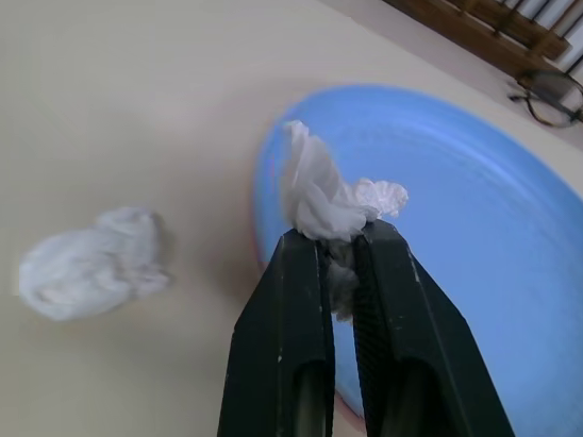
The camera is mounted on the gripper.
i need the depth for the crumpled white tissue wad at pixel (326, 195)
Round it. Maybe 9 cm.
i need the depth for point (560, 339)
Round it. Maybe 20 cm.
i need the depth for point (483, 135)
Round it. Maybe 26 cm.
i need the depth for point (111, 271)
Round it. Maybe 15 cm.
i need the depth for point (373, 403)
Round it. Maybe 7 cm.
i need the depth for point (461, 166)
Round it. Maybe 25 cm.
